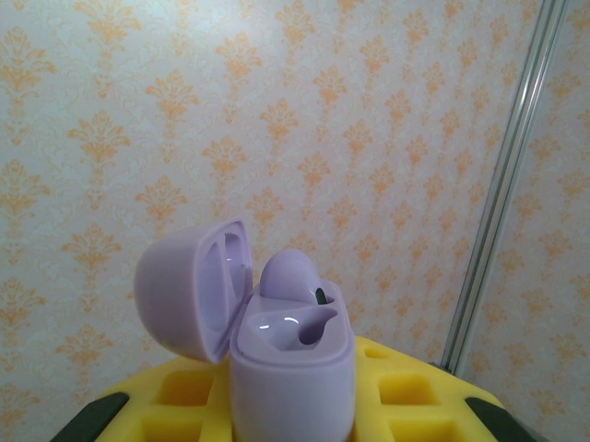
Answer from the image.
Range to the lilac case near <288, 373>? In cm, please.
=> 5.0
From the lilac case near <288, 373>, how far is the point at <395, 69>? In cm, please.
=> 60.9
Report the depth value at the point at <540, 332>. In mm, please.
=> 726
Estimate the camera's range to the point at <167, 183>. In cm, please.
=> 43.6
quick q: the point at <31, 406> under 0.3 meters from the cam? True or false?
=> false
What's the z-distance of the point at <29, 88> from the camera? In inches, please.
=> 13.6
